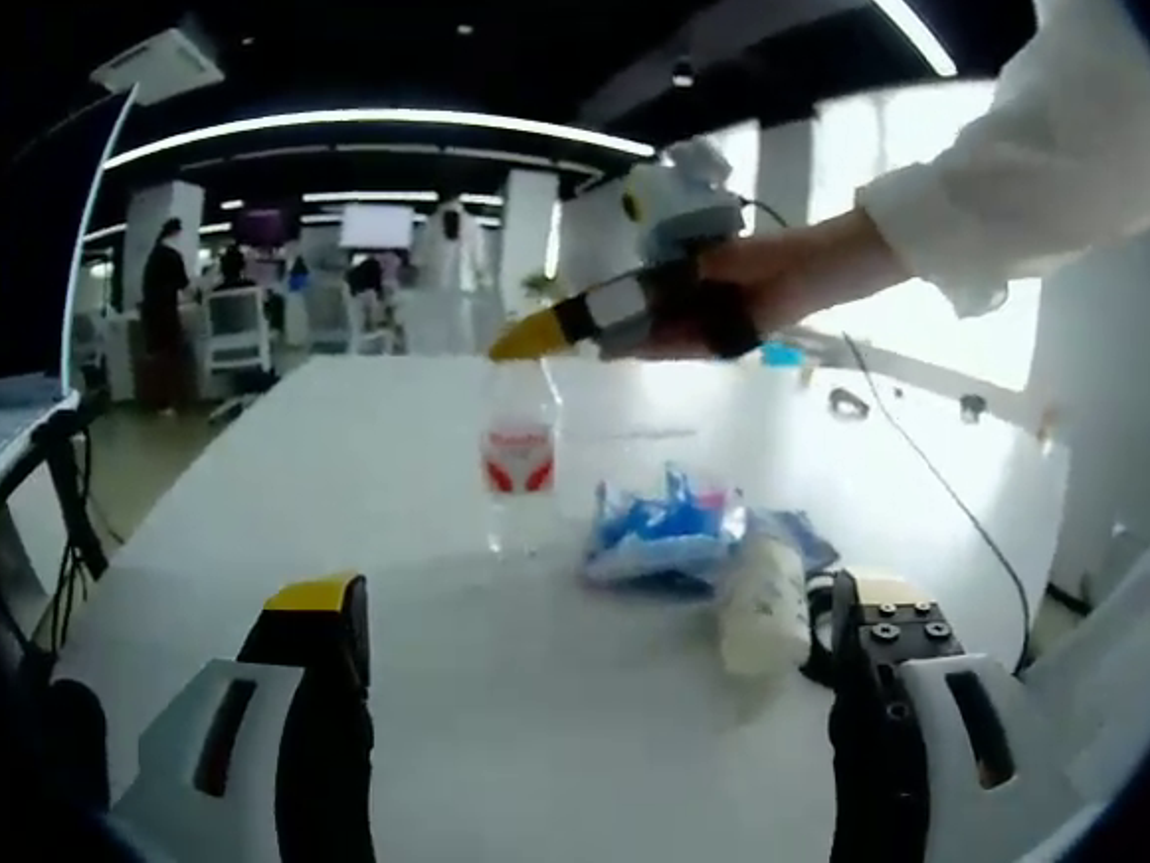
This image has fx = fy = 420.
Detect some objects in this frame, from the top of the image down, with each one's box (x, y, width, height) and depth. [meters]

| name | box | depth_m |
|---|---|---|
| computer monitor | [340, 204, 76, 45] | 2.791 |
| computer monitor | [232, 206, 65, 43] | 2.344 |
| clear plastic bottle | [479, 362, 81, 194] | 0.256 |
| blue plastic package | [582, 465, 164, 131] | 0.251 |
| white cylindrical container | [719, 528, 93, 151] | 0.204 |

